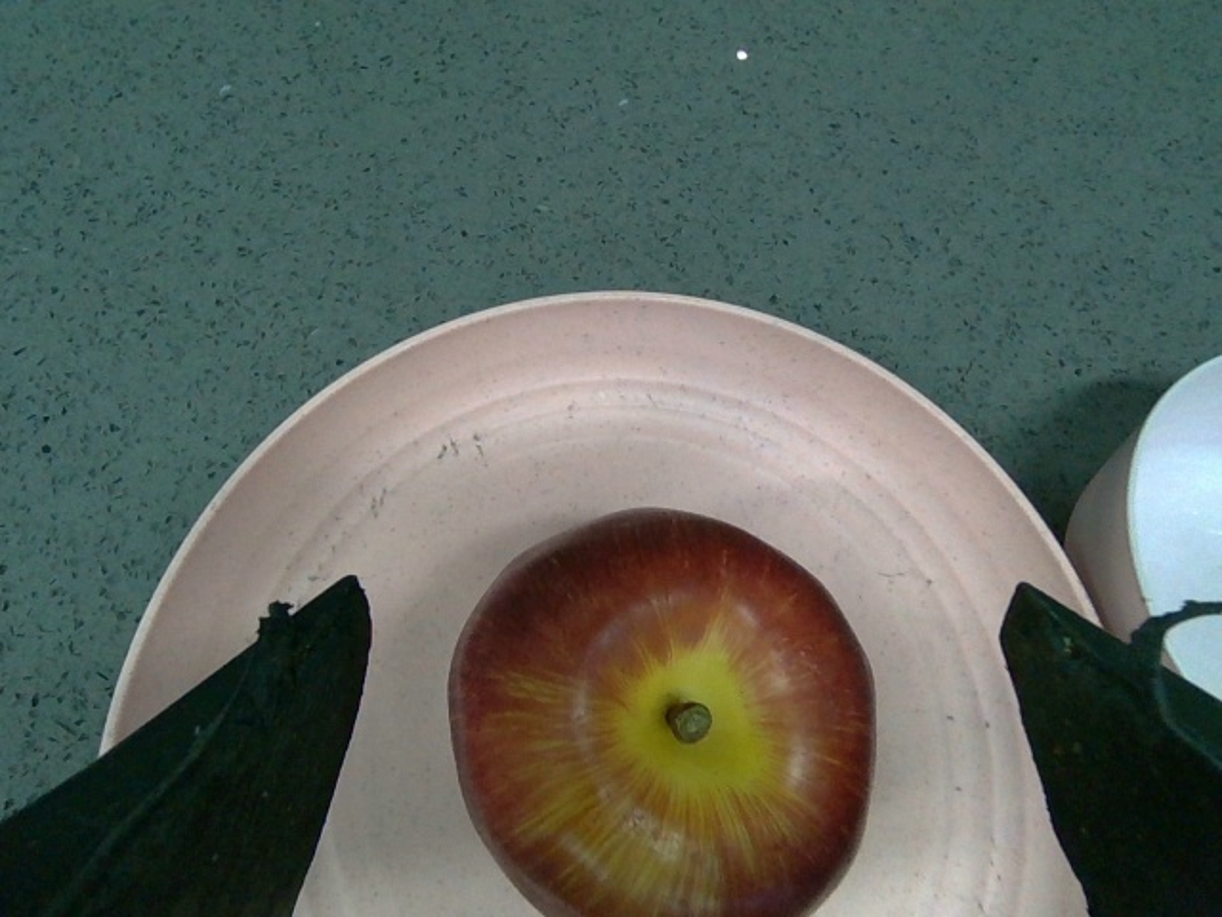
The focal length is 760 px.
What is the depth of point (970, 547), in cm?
19.7
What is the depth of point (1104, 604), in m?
0.181
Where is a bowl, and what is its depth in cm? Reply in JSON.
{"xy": [1159, 505], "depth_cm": 21.2}
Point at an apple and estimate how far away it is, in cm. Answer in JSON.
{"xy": [663, 688], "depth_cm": 12.1}
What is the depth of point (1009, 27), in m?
0.307
